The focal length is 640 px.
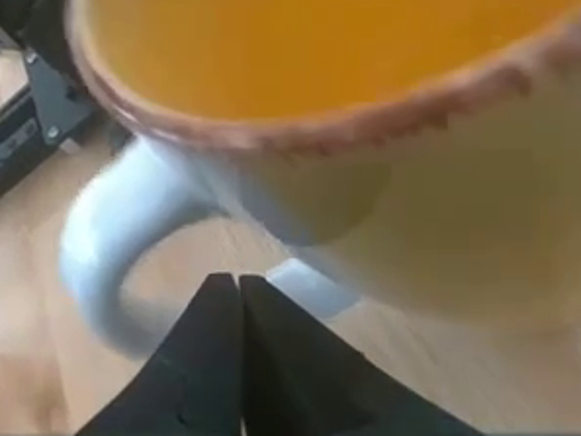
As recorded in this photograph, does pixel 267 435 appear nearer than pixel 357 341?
Yes

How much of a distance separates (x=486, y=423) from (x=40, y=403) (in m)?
0.263

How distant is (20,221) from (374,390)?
46.4cm

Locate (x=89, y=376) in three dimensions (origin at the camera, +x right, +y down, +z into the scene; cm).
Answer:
(-12.4, 9.8, 38.2)

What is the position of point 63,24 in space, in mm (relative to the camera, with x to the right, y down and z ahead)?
(-161, -138, 431)

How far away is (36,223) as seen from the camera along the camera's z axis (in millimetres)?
468

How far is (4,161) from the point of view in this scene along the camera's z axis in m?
0.482

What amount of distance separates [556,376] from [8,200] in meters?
0.408

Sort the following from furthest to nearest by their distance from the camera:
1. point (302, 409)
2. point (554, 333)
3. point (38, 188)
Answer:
point (38, 188) > point (554, 333) > point (302, 409)

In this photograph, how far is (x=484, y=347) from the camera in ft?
0.969

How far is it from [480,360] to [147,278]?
0.656 ft

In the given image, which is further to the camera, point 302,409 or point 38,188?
point 38,188

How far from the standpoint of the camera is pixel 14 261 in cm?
46.0

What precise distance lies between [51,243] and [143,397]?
418 mm

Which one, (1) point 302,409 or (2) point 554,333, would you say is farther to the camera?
(2) point 554,333

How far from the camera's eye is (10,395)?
0.404 m

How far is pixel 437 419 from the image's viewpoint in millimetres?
67

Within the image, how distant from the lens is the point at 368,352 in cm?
31.6

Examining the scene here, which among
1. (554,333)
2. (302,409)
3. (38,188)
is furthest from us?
(38,188)

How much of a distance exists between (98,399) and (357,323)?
0.163m

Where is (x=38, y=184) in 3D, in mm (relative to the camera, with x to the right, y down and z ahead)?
(-202, -26, 487)

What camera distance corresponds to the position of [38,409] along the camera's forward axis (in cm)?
38.9

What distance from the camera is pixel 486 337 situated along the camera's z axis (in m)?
0.296
